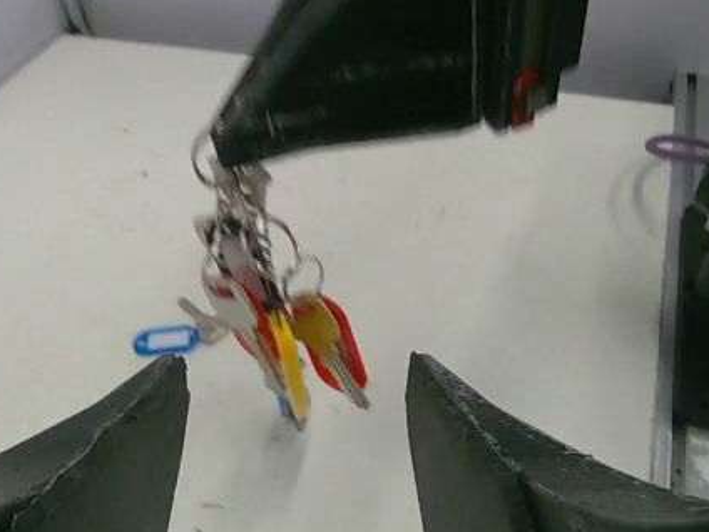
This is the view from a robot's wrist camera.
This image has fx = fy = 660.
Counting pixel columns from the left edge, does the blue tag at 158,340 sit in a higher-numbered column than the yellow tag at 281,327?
No
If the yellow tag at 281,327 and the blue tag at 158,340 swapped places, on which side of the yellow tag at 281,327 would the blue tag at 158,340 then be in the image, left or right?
Right
